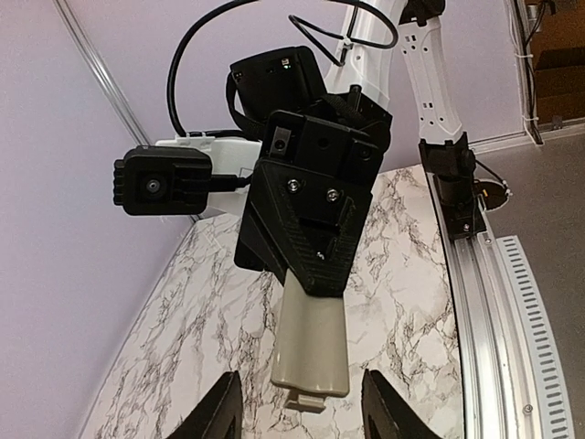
Question: I'm trying to figure out if point <415, 284> or point <330, 150> is closer to the camera. Which?
Answer: point <330, 150>

Question: Which of point <309, 404> and point <275, 127> is at the front, depth-wise?
Answer: point <309, 404>

Question: Okay, how far behind point <392, 21> does point <49, 291> sit, in millimetres? Digits only.
Answer: 241

